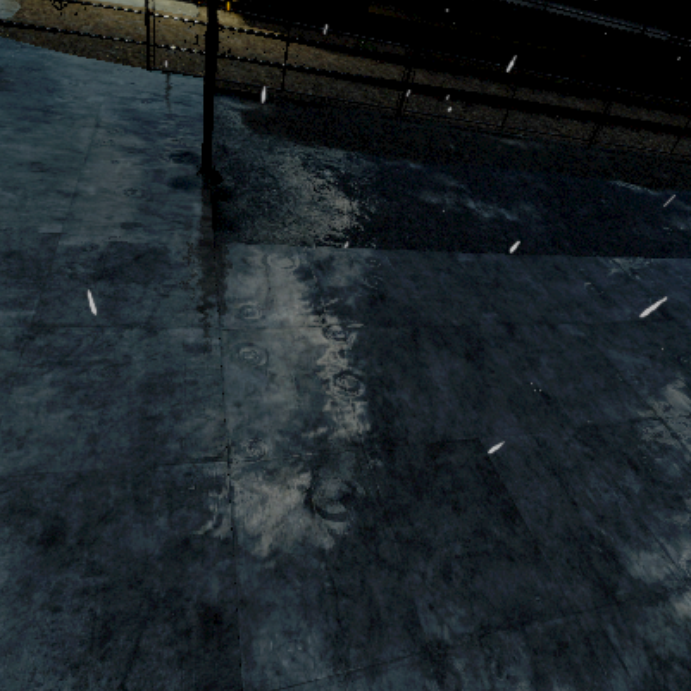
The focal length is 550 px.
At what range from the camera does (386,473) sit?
140 inches

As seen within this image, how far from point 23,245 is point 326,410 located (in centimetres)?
289

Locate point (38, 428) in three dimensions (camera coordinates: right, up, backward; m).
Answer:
(-1.78, -0.48, -3.37)

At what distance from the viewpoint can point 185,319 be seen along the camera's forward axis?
14.2 feet

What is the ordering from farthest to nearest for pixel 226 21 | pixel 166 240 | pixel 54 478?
pixel 226 21, pixel 166 240, pixel 54 478

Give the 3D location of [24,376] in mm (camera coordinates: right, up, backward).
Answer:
(-2009, -188, -3636)

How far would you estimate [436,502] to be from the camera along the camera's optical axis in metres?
3.44

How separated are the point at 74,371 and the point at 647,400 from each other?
4.45 metres

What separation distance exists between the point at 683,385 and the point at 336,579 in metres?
3.77

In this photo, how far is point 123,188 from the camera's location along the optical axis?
222 inches

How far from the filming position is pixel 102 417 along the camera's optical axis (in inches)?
138

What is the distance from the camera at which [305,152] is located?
782cm

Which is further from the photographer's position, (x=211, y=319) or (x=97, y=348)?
(x=211, y=319)

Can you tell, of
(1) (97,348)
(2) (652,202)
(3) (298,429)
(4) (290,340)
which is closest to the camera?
(3) (298,429)

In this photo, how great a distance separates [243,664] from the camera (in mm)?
2601

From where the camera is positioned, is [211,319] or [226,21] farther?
[226,21]

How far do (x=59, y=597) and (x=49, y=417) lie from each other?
3.70 ft

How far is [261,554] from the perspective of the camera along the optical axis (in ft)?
9.86

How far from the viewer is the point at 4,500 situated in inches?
118

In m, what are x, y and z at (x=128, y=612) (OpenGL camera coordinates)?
(-1.00, -1.24, -2.70)

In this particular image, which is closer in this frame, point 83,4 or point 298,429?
point 298,429

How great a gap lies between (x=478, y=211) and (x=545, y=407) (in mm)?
4221

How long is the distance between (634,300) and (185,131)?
5.77 meters
